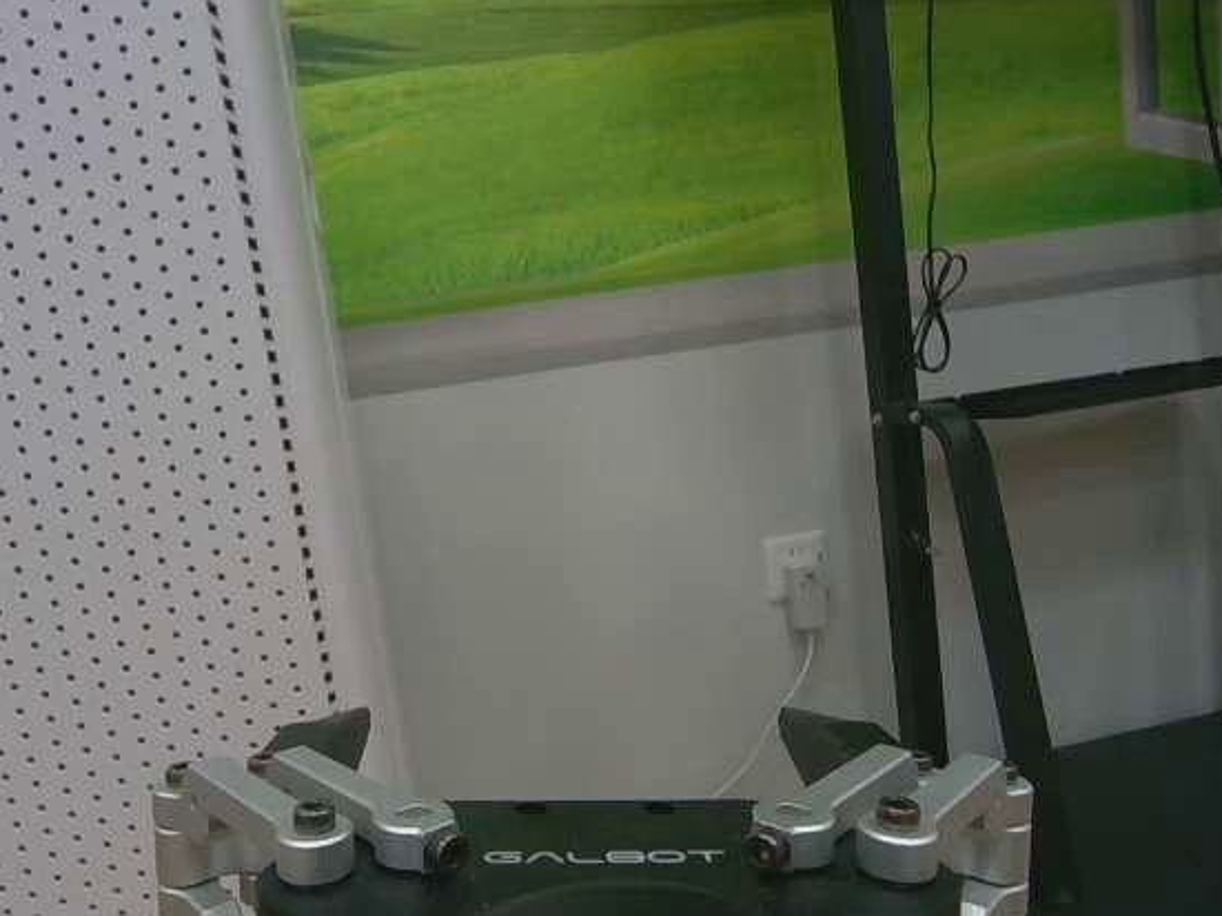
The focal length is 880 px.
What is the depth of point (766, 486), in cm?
113.6
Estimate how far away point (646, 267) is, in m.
1.084
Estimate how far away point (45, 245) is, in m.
0.516
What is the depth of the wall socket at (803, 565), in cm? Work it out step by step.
Actual span: about 7.9 cm
Opposite edges: (767, 568), (826, 564)
Apparent span = sqrt((826 - 767)^2 + (568 - 564)^2) = 59 px
Distance from the camera = focal length * actual span / apparent span = 880 * 7.9 / 59 = 117.8 cm
